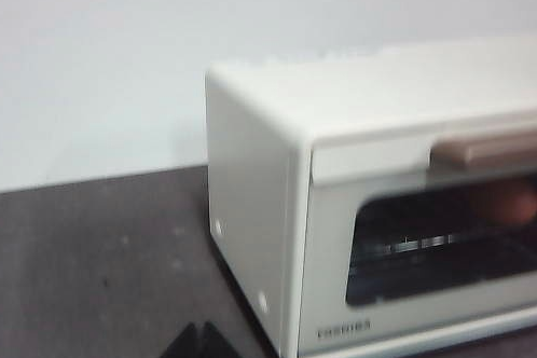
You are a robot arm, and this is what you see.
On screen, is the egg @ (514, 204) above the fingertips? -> Yes
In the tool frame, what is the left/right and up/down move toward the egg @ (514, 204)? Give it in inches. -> 8.2 inches right, then 1.4 inches down
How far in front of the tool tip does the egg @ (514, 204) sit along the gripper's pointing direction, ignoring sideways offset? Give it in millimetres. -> Around 205 millimetres
